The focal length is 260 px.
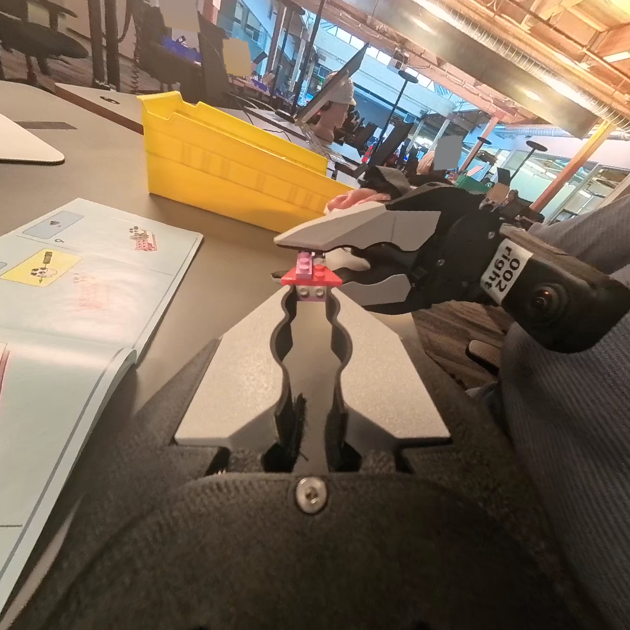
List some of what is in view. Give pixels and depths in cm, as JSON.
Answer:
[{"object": "grey table", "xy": [102, 163], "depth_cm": 36.2}, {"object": "small brick assembly", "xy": [311, 280], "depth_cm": 13.1}, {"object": "open light-blue instruction booklet", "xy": [85, 272], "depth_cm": 20.6}, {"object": "yellow bin", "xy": [238, 170], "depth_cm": 34.2}]

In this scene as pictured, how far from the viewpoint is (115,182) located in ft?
1.10

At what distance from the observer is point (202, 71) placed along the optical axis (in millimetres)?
1660

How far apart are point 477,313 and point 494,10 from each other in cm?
520.1

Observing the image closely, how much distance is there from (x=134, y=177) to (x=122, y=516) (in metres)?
0.45

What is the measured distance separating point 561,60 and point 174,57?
5586 millimetres

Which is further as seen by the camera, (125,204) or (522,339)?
(125,204)

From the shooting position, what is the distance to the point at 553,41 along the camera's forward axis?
4.07m

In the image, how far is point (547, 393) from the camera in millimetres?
207

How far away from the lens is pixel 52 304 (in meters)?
0.17

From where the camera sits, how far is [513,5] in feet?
13.08

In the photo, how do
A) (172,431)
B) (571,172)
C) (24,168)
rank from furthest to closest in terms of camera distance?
1. (571,172)
2. (24,168)
3. (172,431)

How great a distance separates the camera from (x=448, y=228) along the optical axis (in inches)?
6.80

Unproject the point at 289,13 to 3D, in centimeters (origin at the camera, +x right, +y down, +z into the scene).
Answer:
(-41.2, -493.6, 433.3)

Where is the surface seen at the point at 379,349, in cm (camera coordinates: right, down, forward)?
(2.2, 1.2, 9.1)

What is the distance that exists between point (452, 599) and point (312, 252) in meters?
0.14

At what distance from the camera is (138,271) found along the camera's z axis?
22.9 centimetres

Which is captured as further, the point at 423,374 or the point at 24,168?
the point at 24,168
